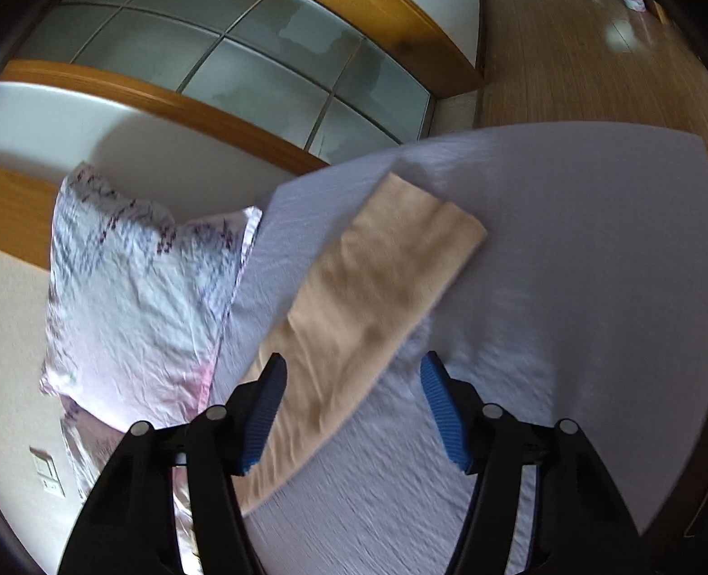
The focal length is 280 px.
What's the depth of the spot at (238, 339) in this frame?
37.7 centimetres
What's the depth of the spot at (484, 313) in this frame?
12.5 centimetres
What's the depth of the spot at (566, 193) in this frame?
10.0 centimetres
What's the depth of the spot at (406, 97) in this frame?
113.5 centimetres
